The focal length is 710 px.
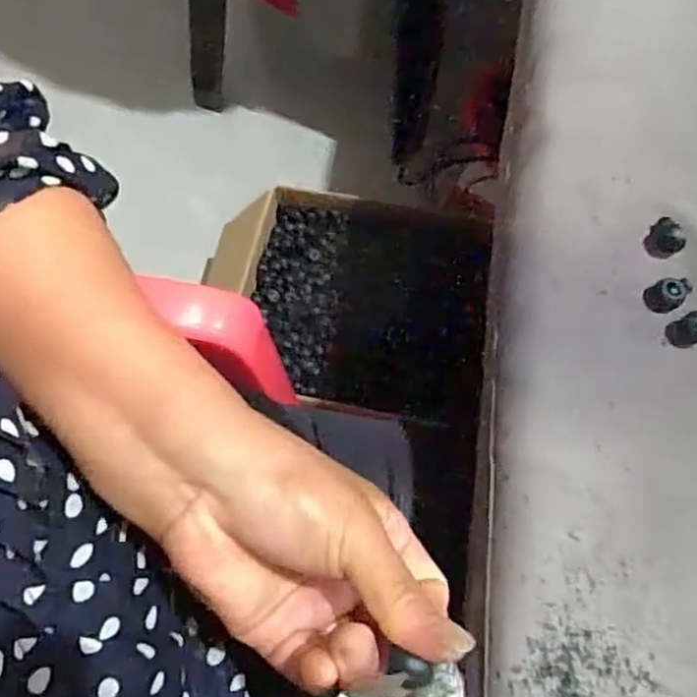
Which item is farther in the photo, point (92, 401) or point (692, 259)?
point (692, 259)

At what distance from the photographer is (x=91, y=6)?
4.665ft

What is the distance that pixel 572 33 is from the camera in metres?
0.426

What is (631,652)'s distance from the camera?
291 millimetres

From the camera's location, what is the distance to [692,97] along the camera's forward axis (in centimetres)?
40.2

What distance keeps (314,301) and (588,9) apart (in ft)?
1.321

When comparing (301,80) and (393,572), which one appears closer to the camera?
(393,572)

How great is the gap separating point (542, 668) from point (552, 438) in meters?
0.098

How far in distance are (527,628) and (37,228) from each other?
0.259 m

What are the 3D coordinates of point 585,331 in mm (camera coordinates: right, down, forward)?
(116, -8, 347)

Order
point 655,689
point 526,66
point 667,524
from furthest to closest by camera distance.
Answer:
point 526,66
point 667,524
point 655,689

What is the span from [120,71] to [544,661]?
4.886 ft

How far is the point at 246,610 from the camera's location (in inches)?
10.43

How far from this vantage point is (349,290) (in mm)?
753

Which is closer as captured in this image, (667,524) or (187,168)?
(667,524)

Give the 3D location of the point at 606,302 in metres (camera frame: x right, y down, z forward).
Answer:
(0.129, -0.023, 0.354)

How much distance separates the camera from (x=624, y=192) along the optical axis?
0.377m

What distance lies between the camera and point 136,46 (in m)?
1.462

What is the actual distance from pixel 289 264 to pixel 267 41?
0.809m

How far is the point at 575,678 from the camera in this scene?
0.944 ft

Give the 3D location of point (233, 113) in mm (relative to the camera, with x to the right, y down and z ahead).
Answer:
(-174, -357, 1089)

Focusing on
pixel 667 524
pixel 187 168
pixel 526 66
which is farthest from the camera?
pixel 187 168

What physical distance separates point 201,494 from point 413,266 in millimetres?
532
